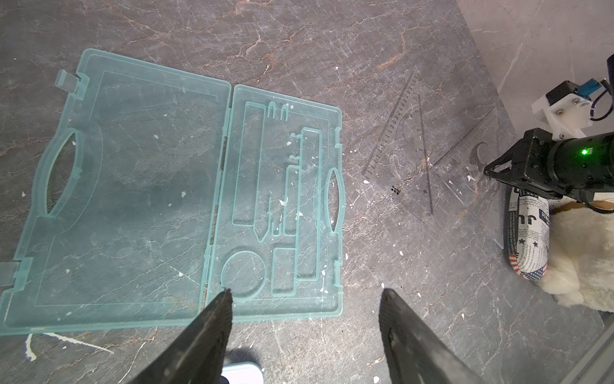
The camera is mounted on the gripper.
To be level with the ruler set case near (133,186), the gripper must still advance 14.0cm.
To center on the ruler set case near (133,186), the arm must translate left.
